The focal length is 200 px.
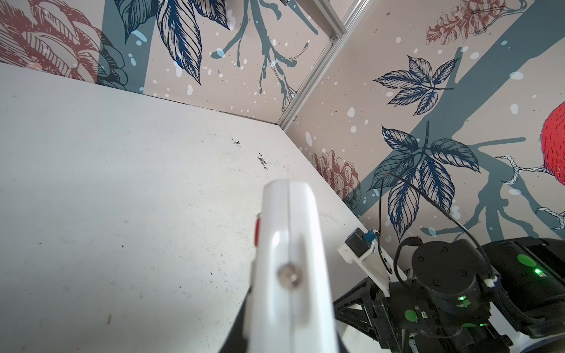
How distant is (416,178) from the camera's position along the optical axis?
25.33 inches

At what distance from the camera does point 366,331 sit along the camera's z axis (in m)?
0.308

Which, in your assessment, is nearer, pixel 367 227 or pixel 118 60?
pixel 118 60

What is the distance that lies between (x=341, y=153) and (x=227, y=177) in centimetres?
50.9

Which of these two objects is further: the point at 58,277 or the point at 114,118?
the point at 114,118

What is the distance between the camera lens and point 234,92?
679mm

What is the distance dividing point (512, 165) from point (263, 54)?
754 millimetres

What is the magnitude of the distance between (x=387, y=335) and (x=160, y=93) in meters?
0.673

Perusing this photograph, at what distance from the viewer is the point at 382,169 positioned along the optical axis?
704 millimetres

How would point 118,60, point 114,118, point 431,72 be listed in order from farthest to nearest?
point 431,72, point 118,60, point 114,118

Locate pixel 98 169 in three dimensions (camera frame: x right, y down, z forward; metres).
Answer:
(-0.265, -0.004, 0.286)

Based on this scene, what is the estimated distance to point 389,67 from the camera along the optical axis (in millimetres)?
671

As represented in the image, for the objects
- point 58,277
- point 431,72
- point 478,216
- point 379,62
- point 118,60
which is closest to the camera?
point 58,277

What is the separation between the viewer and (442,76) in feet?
1.927

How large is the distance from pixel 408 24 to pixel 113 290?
91.3cm

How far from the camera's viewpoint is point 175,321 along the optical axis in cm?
22.1

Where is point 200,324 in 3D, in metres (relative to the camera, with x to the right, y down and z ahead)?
(-0.095, 0.167, 0.233)

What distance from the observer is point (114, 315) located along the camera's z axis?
19.7 centimetres

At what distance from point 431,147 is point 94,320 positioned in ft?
2.609

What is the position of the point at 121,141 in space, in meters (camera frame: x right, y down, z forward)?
(-0.276, -0.050, 0.344)

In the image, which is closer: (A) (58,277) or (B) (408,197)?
(A) (58,277)

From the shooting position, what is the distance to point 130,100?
429 mm

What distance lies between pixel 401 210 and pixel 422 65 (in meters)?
0.436
